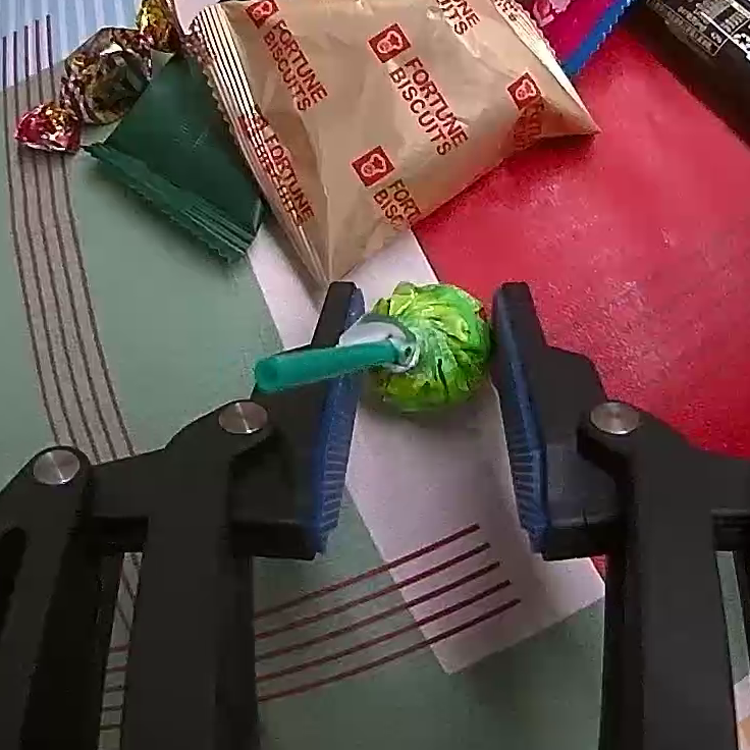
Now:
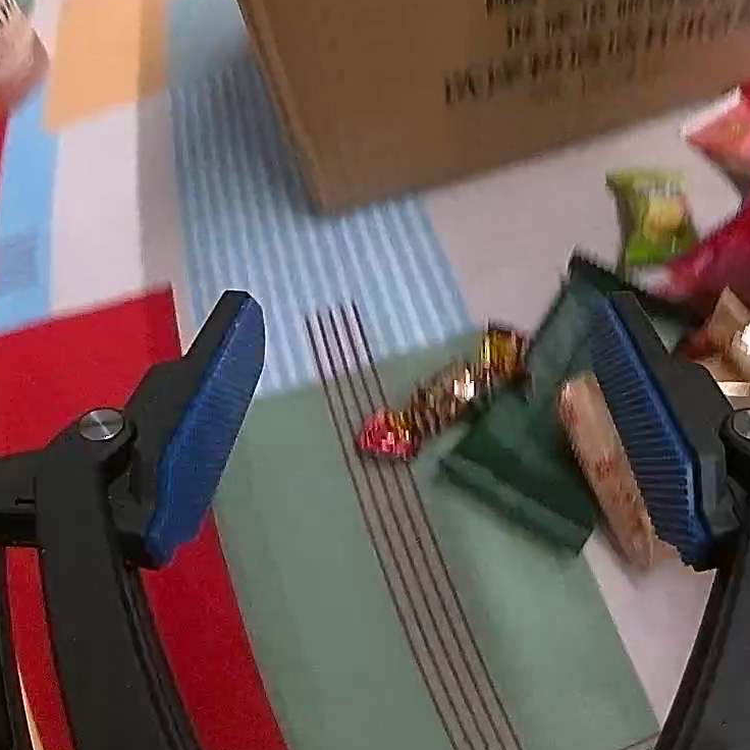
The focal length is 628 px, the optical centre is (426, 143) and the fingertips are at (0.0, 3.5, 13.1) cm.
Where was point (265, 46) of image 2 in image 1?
out of view
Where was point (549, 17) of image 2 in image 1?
out of view
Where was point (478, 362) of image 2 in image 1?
[132, 27]
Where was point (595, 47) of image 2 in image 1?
out of view
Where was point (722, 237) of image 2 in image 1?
out of view
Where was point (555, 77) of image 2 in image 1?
out of view
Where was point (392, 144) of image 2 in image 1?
out of view
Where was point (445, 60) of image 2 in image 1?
out of view
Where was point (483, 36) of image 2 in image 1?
out of view
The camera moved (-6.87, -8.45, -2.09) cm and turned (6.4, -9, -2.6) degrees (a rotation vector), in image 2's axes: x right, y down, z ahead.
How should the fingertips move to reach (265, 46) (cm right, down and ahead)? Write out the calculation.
In image 1: out of view, so can't triangulate
Estimated depth ~ 17.0 cm
Right of the camera ~ -4.5 cm
Down from the camera ~ -2.7 cm
From the fingertips = (right, down, depth) - fingertips = (-4.5, -2.7, 17.0) - (0.0, 3.5, 13.1) = (-4.5, -6.2, 3.9) cm
Would closing now pinch that exact spot? no
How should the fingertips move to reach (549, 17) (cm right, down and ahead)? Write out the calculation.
In image 1: out of view, so can't triangulate
Estimated depth ~ 19.2 cm
Right of the camera = (x - centre x) * depth / focal length = (549 - 426) * 19.2 / 628 = 3.8 cm
Down from the camera = (y - centre y) * depth / focal length = (17 - 143) * 19.2 / 628 = -3.9 cm
From the fingertips = (right, down, depth) - fingertips = (3.8, -3.9, 19.2) - (0.0, 3.5, 13.1) = (3.8, -7.4, 6.1) cm
Would closing now pinch that exact spot? no
